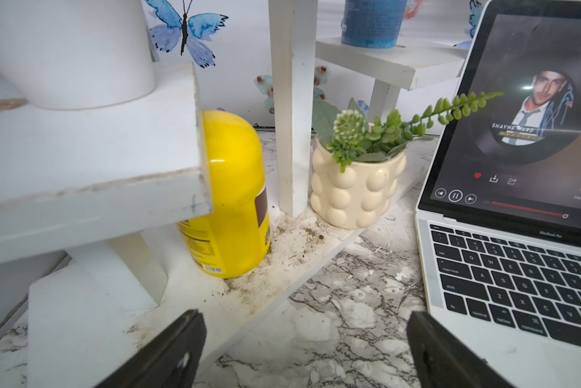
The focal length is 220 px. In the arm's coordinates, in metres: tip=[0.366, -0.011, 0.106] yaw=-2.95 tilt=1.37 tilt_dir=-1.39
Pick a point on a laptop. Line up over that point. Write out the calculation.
Laptop: at (514, 208)
Spot straight below the gripper: below the image
Gap right in the image ~ 0.237 m
Gap up in the image ~ 0.138 m
Image right, in the arm's axes = (cos(yaw), sin(yaw)) = (cos(-2.95), sin(-2.95)) = (-0.982, -0.190)
Image up, in the arm's axes = (-sin(yaw), cos(yaw)) = (0.190, -0.982)
Move = gap right * image right + gap up * image up = 0.237 * (-0.982, -0.190) + 0.138 * (0.190, -0.982) = (-0.207, -0.181) m
Target = tip + move = (0.366, -0.011) + (-0.207, -0.181) = (0.159, -0.192) m
Length of the move = sqrt((-0.207)**2 + (-0.181)**2) = 0.275 m
Lined up already (within 0.02 m)? 0.275 >= 0.02, so no
